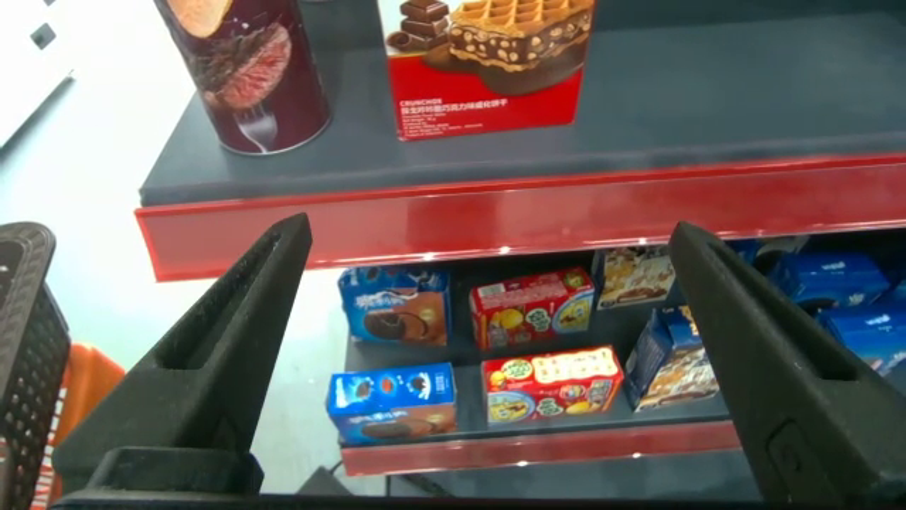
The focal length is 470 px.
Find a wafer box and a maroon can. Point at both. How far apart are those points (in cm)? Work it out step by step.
Wafer box: at (486, 55), depth ≈ 21.9 cm
Maroon can: at (241, 40), depth ≈ 20.7 cm
Offset across the image ≈ 11.1 cm
Depth offset = 21.9 - 20.7 = 1.2 cm
Straight-line distance = √(offset across the image² + depth offset²) = √(11.1² + 1.2²) = 11.2 cm
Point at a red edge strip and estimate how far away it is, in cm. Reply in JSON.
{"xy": [709, 437], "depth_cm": 54.6}
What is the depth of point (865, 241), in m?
0.539
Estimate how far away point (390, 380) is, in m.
0.502
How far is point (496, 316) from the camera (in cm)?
56.8
